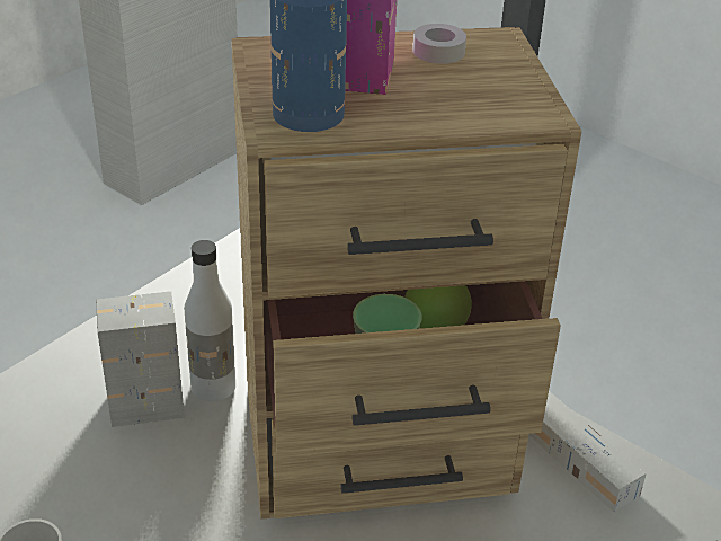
the spot at (585, 409) or the box at (140, 357) nearer to camera
Answer:
The box at (140, 357).
Looking at this photo, is the spot at (126, 415) farther from the camera than the spot at (699, 391)? (yes/no)
Answer:
No.
whether the spot at (251, 47) is farther from the viewer than the spot at (584, 476)
(yes/no)
Answer:
No.
the depth at the bottle at (208, 328), in meters?
Answer:
1.38 metres.
From the camera, how far is the spot at (286, 316), in meters?
Answer:
1.32 metres.
What's the spatial distance between the box at (140, 357) and the bottle at (208, 328), in meters?
Answer:
0.09 metres.
Tell me how far into the scene the spot at (130, 398) sits, measured from the camera. Report lengths in meters.
Answer:
1.39 metres.
Between the spot at (286, 316) and the spot at (585, 409), what's the distance, in meters?
Answer:
1.45 metres.
